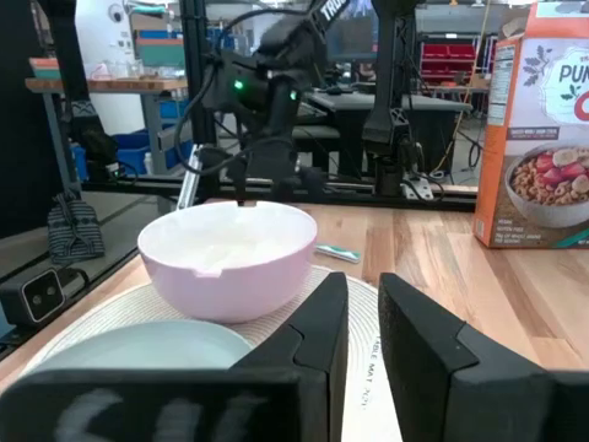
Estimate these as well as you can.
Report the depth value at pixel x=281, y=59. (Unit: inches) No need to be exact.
20 inches
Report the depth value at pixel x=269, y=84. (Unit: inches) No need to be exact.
20 inches
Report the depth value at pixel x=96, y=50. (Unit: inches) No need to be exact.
152 inches
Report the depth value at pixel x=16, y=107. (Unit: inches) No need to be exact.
108 inches
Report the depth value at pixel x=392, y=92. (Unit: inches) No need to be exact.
27 inches
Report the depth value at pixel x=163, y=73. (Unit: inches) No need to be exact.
109 inches
